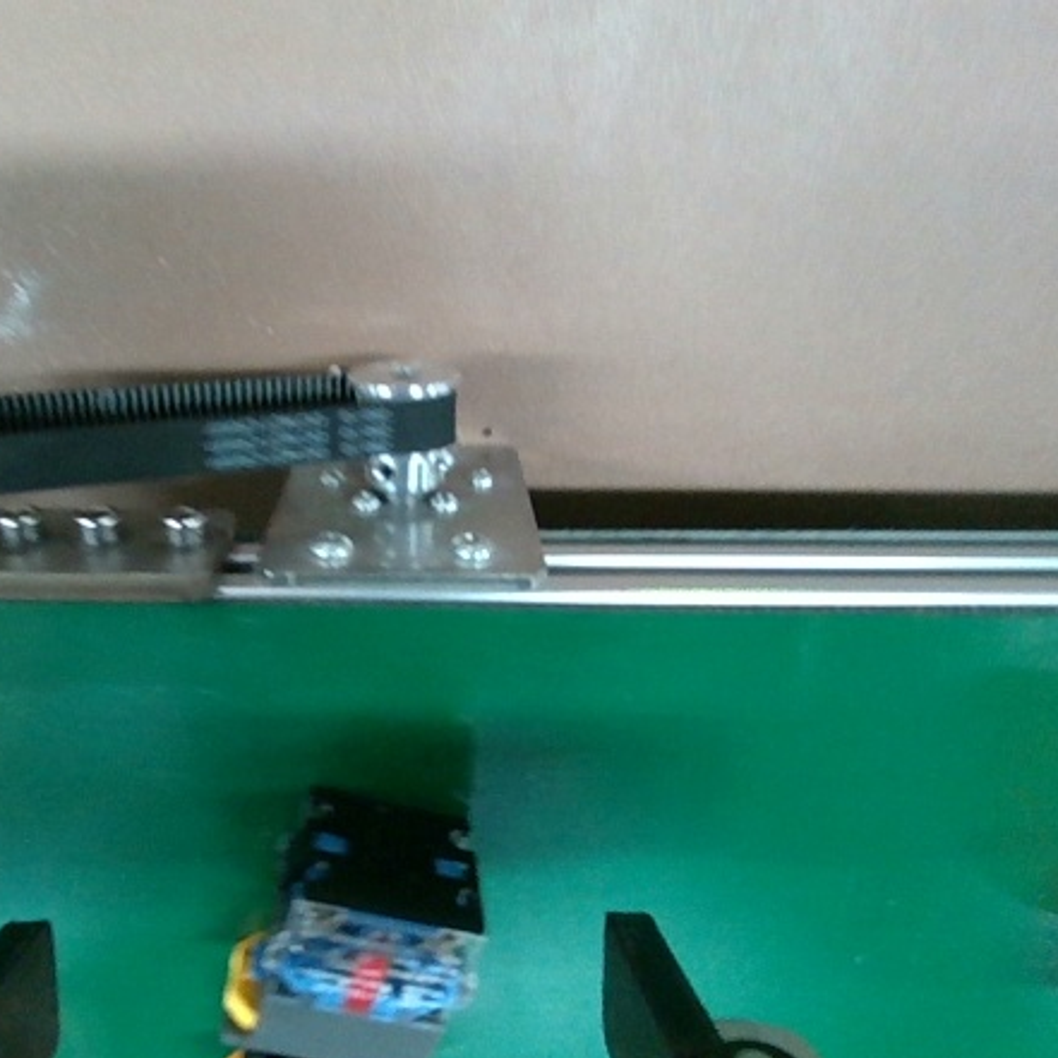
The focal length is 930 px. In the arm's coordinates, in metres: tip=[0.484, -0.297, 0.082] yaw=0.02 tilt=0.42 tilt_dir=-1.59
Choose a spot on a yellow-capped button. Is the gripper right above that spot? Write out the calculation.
Yellow-capped button: pixel (382, 927)
Where the gripper would land: (335, 937)
Error right in the picture ≈ 0.009 m
Error up in the picture ≈ 0.003 m
Picture right, in the arm's axes = (cos(yaw), sin(yaw)) = (cos(0.02), sin(0.02)) = (1.000, 0.020)
Picture up, in the arm's axes = (-sin(yaw), cos(yaw)) = (-0.020, 1.000)
Move = error right × picture right + error up × picture up = 0.009 × (1.000, 0.020) + 0.003 × (-0.020, 1.000) = (0.009, 0.003) m
Target = tip + move = (0.484, -0.297) + (0.009, 0.003) = (0.493, -0.294) m
Length of the move = √(0.009² + 0.003²) = 0.009 m
Lined up (within 0.02 m)? 0.009 < 0.02, so yes
